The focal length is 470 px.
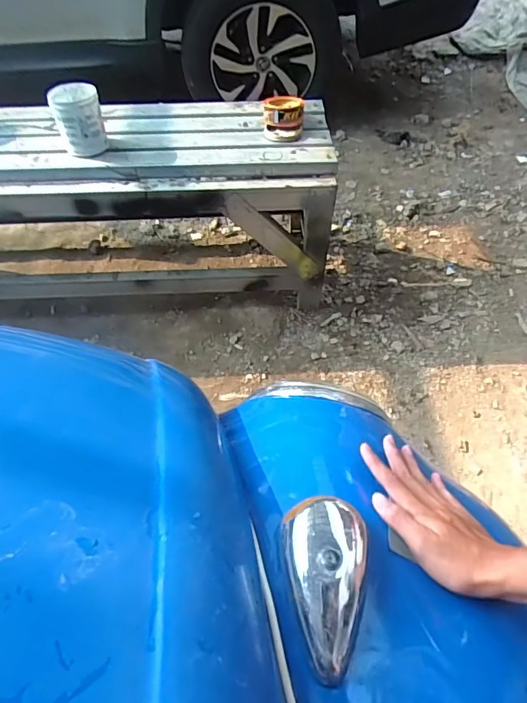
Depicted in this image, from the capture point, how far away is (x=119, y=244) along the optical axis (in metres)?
1.730

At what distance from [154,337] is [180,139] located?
578 millimetres

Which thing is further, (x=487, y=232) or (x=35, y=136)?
(x=487, y=232)

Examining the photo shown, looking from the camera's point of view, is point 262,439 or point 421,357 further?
point 421,357

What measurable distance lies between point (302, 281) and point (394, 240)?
51.2 cm

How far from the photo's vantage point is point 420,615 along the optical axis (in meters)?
0.381

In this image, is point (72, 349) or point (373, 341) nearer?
point (72, 349)

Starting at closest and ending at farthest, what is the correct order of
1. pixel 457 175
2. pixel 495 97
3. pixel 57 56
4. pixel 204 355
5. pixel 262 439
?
pixel 262 439, pixel 204 355, pixel 57 56, pixel 457 175, pixel 495 97

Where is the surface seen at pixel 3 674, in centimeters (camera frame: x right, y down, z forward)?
(-13.8, 17.1, 24.7)

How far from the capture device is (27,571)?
0.961ft

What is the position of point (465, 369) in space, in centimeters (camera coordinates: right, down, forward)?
(61.2, 5.4, 141.1)

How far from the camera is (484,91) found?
2358mm

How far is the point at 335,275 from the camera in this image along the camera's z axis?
1.659m

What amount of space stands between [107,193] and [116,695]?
42.31 inches

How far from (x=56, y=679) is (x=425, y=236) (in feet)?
5.895

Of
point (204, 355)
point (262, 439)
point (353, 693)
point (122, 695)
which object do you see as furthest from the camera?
point (204, 355)

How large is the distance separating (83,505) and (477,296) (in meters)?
1.533

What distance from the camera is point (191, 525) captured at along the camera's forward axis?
1.168 feet

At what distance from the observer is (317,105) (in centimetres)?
127.4

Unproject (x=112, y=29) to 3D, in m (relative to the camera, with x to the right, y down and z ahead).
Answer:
(-0.555, -1.185, 1.713)

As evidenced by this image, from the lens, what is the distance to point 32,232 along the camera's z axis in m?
1.629

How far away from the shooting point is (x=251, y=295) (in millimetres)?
1536

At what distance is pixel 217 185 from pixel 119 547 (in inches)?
38.88
